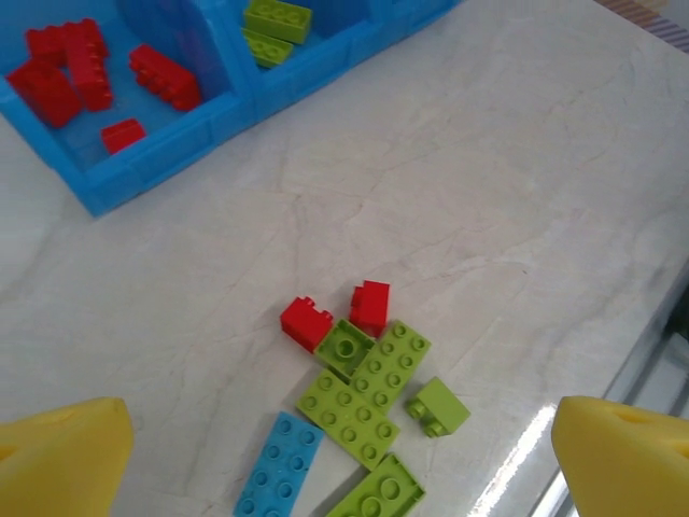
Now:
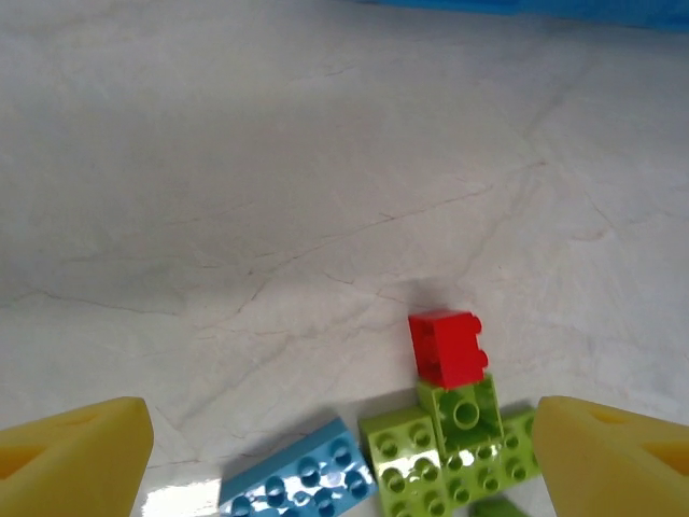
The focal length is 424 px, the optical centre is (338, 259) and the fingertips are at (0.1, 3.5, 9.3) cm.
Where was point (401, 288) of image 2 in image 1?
[266, 316]
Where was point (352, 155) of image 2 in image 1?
[187, 270]
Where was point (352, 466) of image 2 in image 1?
[298, 430]
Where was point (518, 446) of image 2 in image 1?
[395, 347]
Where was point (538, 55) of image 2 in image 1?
[257, 149]
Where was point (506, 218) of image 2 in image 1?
[299, 237]
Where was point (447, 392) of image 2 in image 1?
[321, 346]
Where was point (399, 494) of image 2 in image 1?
[337, 424]
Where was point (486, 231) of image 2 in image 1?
[293, 252]
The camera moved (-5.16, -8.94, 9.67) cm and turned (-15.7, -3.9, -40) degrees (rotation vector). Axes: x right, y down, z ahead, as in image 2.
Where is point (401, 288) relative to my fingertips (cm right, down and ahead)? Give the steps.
Same point in image 1: (266, 316)
Lens distortion: small
Without the rotation = (266, 316) rotated by (15.7, 3.9, 40) degrees = (312, 158)
Disparity in y = 158 - 288 = -130 px
Pixels from centre = 158 - 259 = -101 px
Depth = (focal length * move down - pixels from centre * move ahead) / disparity = (424 * (-8.94) - (-101) * 9.67) / (-130) = (-3790.56 - (-976.67)) / (-130) = -2813.89 / (-130) = 21.6 cm
Right of the camera = (x - centre x) * depth / focal length = (401 - 338) * 21.6 / 424 = 3.2 cm
Down from the camera = (y - centre y) * depth / focal length = (288 - 259) * 21.6 / 424 = 1.5 cm
Offset = (right, down, depth) - fingertips = (3.2, 1.5, 21.6) - (0.1, 3.5, 9.3) = (3.1, -2.0, 12.3) cm
Between the fingers? no
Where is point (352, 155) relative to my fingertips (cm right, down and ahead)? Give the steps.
Same point in image 1: (187, 270)
Lens distortion: small
Without the rotation = (187, 270) rotated by (15.7, 3.9, 40) degrees = (278, 66)
Disparity in y = 66 - 155 = -89 px
Pixels from centre = 66 - 259 = -193 px
Depth = (focal length * move down - pixels from centre * move ahead) / disparity = (424 * (-8.94) - (-193) * 9.67) / (-89) = (-3790.56 - (-1866.31)) / (-89) = -1924.25 / (-89) = 21.6 cm
Right of the camera = (x - centre x) * depth / focal length = (352 - 338) * 21.6 / 424 = 0.7 cm
Down from the camera = (y - centre y) * depth / focal length = (155 - 259) * 21.6 / 424 = -5.3 cm
Offset = (right, down, depth) - fingertips = (0.7, -5.3, 21.6) - (0.1, 3.5, 9.3) = (0.6, -8.8, 12.3) cm
Between the fingers? no
